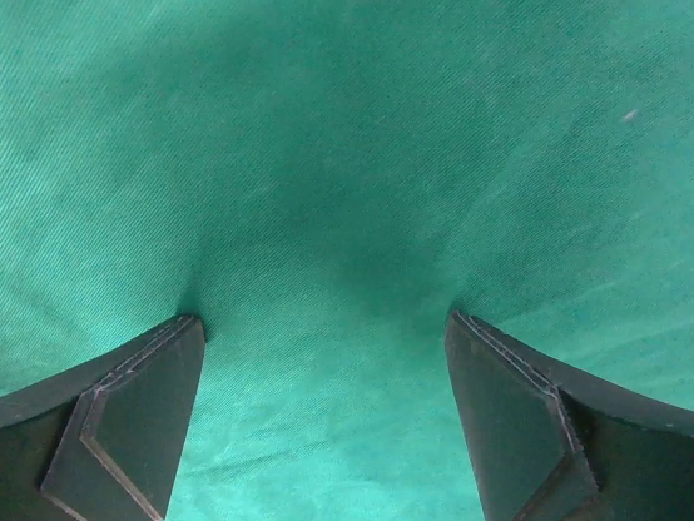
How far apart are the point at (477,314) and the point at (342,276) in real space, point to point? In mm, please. Approx. 45 millimetres.
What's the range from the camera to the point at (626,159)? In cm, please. Approx. 12.6 centimetres.
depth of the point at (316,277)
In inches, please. Approx. 5.5 inches.
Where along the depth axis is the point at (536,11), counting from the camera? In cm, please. Approx. 10.4 centimetres.
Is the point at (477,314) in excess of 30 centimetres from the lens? No.
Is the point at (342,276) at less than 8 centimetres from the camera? No.
